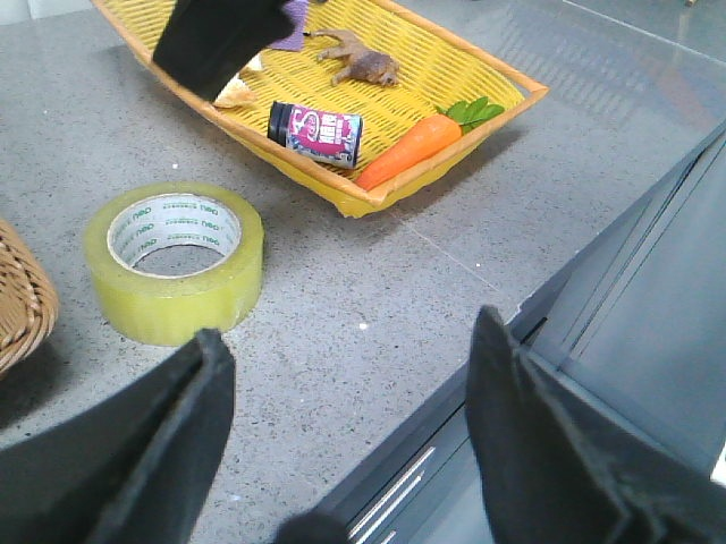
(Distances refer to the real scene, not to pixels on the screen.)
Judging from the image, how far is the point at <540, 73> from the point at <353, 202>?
448 millimetres
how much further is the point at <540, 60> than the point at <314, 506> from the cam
466 millimetres
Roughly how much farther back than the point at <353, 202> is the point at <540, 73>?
324 millimetres
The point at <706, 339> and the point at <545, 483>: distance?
964 millimetres
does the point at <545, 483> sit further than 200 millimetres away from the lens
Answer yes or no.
no
